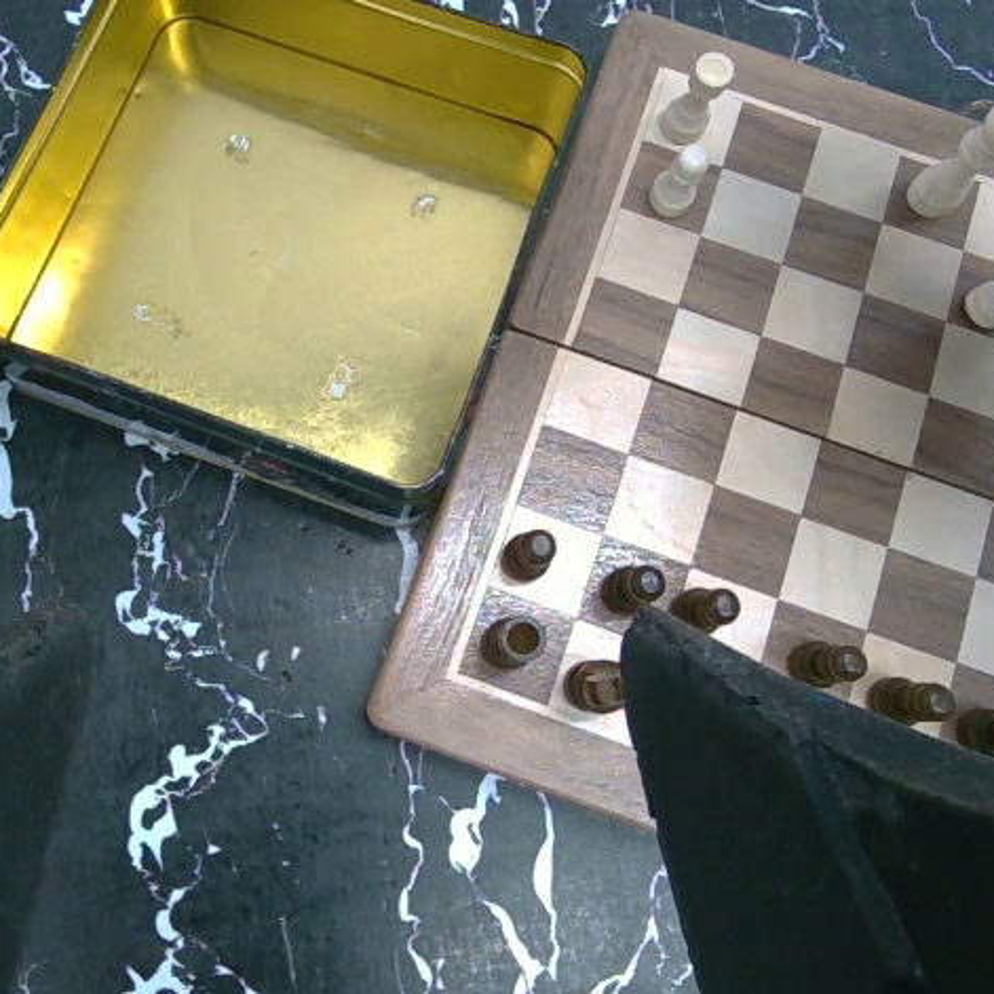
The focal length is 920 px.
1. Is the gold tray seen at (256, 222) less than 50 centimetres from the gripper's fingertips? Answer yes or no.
Yes
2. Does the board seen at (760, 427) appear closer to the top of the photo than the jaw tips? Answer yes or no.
Yes.
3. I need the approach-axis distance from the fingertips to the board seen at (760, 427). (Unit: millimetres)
Around 140 millimetres forward.
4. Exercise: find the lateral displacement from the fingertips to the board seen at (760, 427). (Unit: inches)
Probably 5 inches right.
